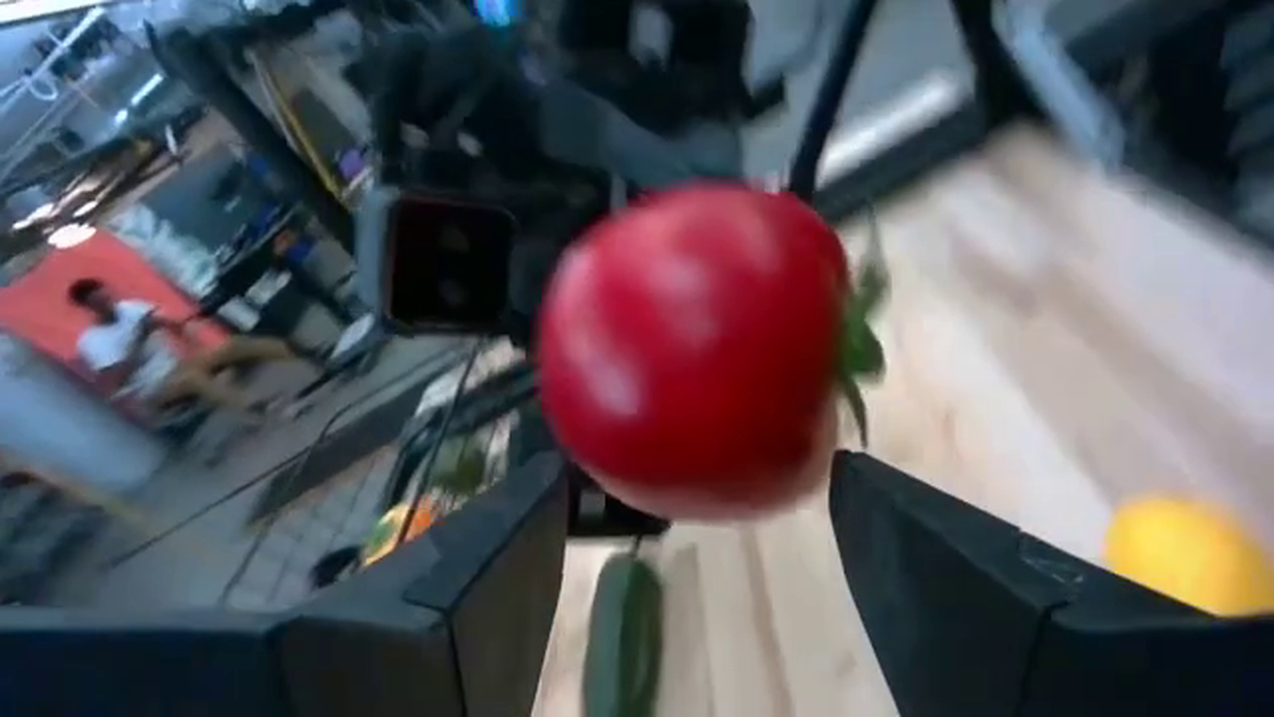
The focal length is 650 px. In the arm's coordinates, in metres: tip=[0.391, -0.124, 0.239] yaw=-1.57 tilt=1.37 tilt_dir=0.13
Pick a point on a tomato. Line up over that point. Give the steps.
Tomato: at (697, 349)
Where the gripper would land: below the picture
Gap right in the picture ~ 0.007 m
Gap up in the picture ~ 0.015 m
Picture right, in the arm's axes = (cos(yaw), sin(yaw)) = (cos(-1.57), sin(-1.57)) = (0.001, -1.000)
Picture up, in the arm's axes = (-sin(yaw), cos(yaw)) = (1.000, 0.001)
Move = gap right * picture right + gap up * picture up = 0.007 * (0.001, -1.000) + 0.015 * (1.000, 0.001) = (0.015, -0.007) m
Goal = tip + move = (0.391, -0.124) + (0.015, -0.007) = (0.406, -0.131) m
Distance to move = sqrt(0.015**2 + (-0.007)**2) = 0.017 m
Lined up before moving (within 0.02 m)? 0.017 < 0.02, so yes
